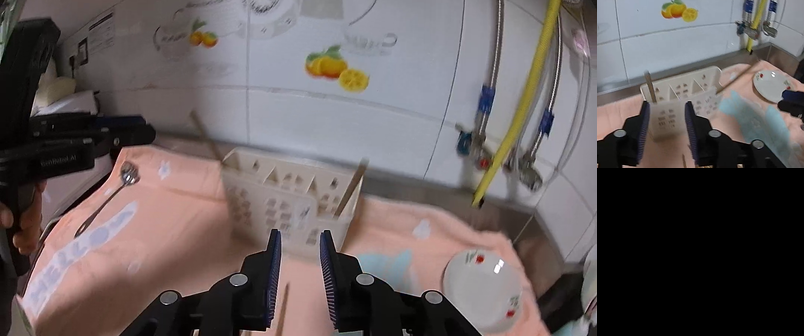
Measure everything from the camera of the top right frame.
Input: Please report the distance between the lens and the spot at column 773, row 6.
[A] 96.6 cm
[B] 44.3 cm
Output: B
Input: Please report the distance between the lens and the spot at column 736, row 2.
[A] 56.6 cm
[B] 80.8 cm
[C] 115.3 cm
[D] 39.7 cm
Output: D
Input: Please report the distance between the lens and the spot at column 783, row 2.
[A] 79.3 cm
[B] 20.0 cm
[C] 50.1 cm
[D] 31.7 cm
Output: C
Input: Please report the distance between the lens and the spot at column 711, row 147.
[A] 13.6 cm
[B] 8.1 cm
Output: B
Input: Please report the distance between the lens and the spot at column 763, row 106.
[A] 76.8 cm
[B] 47.7 cm
[C] 123.9 cm
Output: B
Input: Please report the distance between the lens and the spot at column 784, row 31.
[A] 19.3 cm
[B] 39.8 cm
[C] 27.7 cm
[D] 57.0 cm
Output: D
Input: Could you estimate how far the spot at column 681, row 93 is from the camera?
[A] 237.9 cm
[B] 35.2 cm
[C] 66.5 cm
[D] 125.8 cm
Output: B
